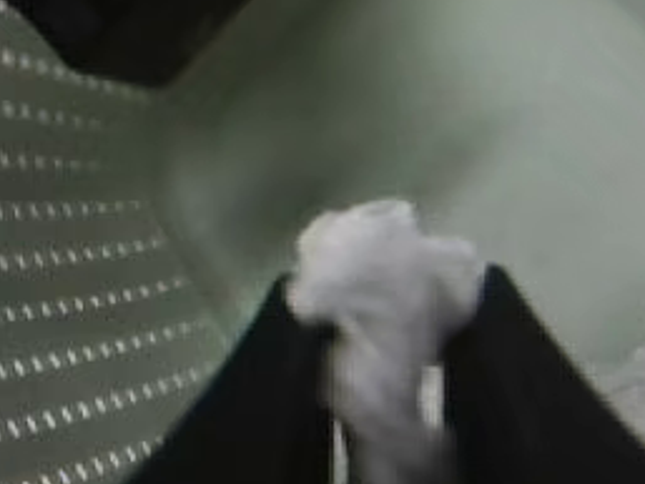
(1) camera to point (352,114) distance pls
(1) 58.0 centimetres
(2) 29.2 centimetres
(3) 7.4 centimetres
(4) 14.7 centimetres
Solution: 2
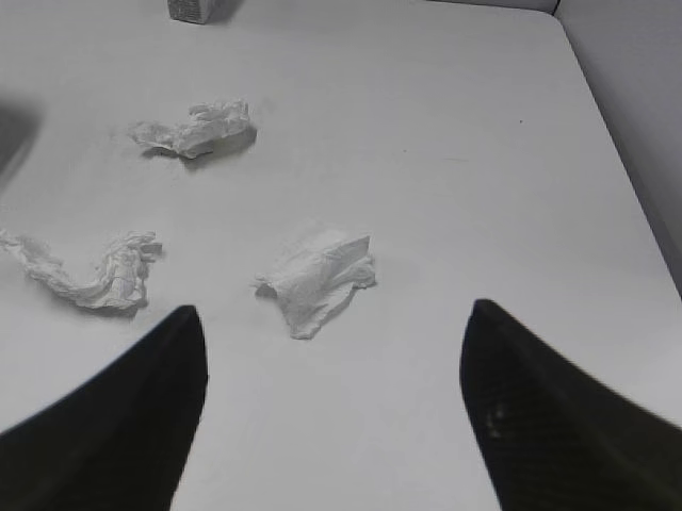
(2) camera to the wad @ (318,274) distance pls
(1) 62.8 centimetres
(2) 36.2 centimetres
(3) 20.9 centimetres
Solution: 2
